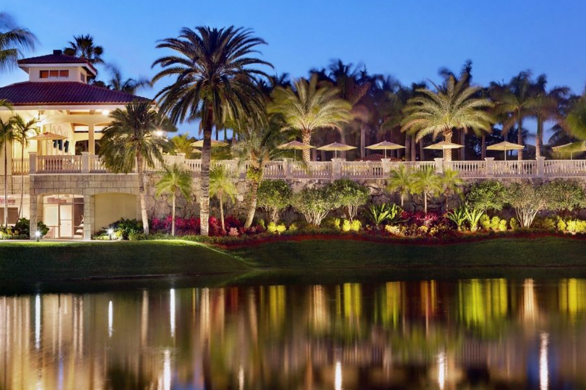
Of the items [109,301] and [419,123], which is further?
[419,123]

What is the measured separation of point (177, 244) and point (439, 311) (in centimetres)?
1559

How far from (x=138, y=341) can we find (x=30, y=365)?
278 centimetres

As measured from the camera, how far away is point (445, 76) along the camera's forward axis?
6228cm

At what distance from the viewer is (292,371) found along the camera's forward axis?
13.1m

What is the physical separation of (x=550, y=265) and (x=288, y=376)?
25.4 m

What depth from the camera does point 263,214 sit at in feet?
132

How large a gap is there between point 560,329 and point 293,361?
7.34m

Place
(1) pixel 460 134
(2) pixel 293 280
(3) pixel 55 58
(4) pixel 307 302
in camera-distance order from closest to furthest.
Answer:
(4) pixel 307 302, (2) pixel 293 280, (3) pixel 55 58, (1) pixel 460 134

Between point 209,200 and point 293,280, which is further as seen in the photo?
point 209,200

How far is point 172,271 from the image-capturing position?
1202 inches

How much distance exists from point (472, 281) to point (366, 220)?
12.8 metres

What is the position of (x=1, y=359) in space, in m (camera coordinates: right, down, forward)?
(-5.87, 3.33, 14.16)

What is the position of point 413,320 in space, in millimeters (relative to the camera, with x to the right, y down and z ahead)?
(3195, 3317, 18591)

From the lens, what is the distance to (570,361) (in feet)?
45.7

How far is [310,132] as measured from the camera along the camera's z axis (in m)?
51.5

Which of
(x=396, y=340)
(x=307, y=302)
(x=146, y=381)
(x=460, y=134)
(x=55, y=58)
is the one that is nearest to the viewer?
(x=146, y=381)

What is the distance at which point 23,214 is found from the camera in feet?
136

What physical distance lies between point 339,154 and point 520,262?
3838 cm

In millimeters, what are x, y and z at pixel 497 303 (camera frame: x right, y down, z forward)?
(6329, 3347, 21739)

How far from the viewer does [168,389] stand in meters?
12.0

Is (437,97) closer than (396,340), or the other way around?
(396,340)

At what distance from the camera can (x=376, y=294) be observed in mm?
23872
